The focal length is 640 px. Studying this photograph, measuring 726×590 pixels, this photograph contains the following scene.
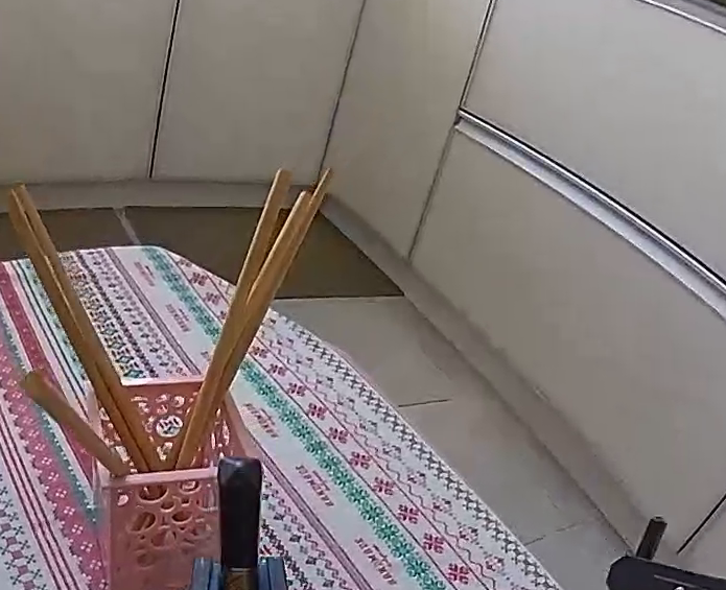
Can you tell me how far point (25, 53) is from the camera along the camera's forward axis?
102.0 cm

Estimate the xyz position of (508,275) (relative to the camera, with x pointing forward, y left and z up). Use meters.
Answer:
(1.048, -0.240, 0.038)

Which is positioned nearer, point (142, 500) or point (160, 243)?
point (142, 500)

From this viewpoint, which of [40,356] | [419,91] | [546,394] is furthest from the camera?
[419,91]

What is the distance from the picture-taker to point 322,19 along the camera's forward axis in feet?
4.27

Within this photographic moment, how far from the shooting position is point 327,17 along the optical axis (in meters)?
1.30

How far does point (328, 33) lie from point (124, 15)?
437 millimetres

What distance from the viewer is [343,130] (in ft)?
4.67

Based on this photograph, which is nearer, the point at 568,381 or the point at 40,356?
the point at 40,356

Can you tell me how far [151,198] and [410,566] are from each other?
1.13m

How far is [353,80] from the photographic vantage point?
138.4 cm

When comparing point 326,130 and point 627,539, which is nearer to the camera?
point 627,539

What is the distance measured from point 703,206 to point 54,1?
108.6 cm

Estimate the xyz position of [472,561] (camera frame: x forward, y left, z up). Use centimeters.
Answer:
(41.4, -8.1, -17.9)

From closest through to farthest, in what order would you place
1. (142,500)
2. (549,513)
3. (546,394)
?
1. (142,500)
2. (549,513)
3. (546,394)

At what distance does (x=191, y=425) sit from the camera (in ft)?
1.04

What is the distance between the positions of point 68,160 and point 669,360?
3.682ft

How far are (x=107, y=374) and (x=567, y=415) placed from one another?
2.610 feet

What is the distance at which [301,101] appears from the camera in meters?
1.39

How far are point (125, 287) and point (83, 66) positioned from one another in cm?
74.9

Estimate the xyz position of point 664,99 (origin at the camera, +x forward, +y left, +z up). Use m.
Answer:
(0.781, -0.414, 0.277)

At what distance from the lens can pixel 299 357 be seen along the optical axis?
0.56m

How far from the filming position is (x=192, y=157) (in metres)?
1.33
